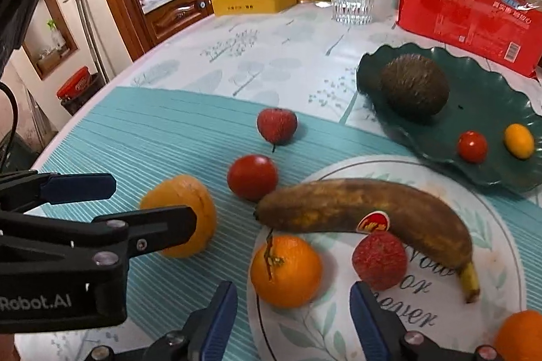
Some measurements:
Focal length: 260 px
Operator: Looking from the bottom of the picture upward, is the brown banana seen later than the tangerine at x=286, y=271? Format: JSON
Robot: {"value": "yes"}
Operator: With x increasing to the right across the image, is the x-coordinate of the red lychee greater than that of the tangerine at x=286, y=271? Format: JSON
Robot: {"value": "yes"}
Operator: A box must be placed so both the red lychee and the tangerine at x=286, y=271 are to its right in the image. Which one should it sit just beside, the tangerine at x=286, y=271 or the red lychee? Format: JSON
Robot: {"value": "the tangerine"}
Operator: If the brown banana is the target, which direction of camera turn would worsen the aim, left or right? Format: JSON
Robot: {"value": "left"}
